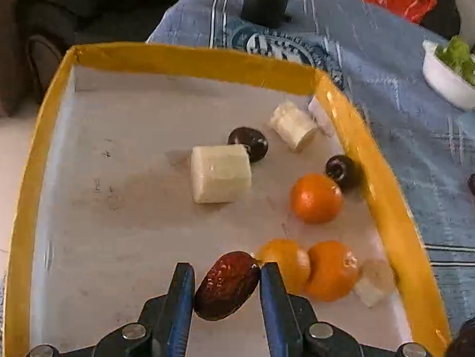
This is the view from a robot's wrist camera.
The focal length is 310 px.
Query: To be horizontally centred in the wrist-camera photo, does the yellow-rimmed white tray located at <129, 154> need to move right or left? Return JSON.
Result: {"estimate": "right"}
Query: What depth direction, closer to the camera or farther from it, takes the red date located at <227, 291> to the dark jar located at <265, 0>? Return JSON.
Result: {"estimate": "farther"}
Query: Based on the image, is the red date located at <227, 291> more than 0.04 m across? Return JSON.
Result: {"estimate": false}
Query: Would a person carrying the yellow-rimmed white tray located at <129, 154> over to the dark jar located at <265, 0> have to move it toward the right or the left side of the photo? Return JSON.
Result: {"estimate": "right"}
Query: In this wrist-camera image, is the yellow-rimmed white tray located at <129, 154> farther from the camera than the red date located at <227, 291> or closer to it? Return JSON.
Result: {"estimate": "farther"}
